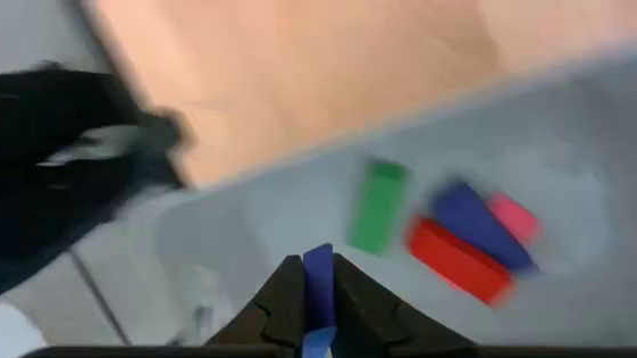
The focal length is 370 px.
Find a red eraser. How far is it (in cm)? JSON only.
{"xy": [459, 261], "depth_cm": 17.2}
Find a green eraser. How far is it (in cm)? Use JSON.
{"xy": [380, 199], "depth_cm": 18.9}
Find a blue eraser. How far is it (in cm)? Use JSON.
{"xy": [461, 211], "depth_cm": 16.9}
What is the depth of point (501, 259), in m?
0.168
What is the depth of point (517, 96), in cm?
15.2
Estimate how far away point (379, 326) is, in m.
0.063
